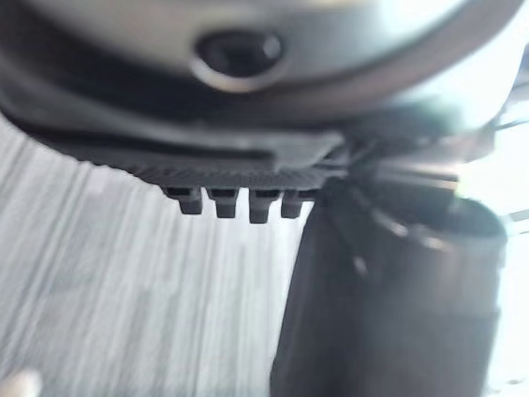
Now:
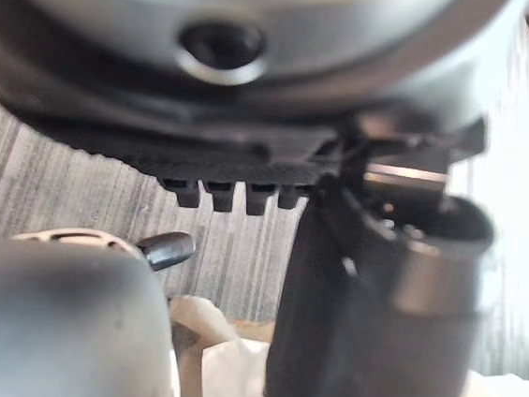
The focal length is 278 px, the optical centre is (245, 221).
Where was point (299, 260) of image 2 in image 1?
on the gripper
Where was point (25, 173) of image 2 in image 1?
out of view
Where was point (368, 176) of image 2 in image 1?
moved
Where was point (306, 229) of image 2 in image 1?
on the gripper
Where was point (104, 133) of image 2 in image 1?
on the gripper
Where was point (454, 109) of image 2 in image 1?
moved
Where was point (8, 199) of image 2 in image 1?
out of view
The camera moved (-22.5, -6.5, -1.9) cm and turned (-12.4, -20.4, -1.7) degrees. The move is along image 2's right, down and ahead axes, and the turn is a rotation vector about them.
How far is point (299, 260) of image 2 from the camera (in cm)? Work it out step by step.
Match in image 1: it moves with the camera, so can't triangulate
Depth by eye ≈ 6.2 cm
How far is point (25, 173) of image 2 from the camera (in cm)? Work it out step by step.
Match in image 1: out of view, so can't triangulate
Depth by eye ≈ 52.9 cm
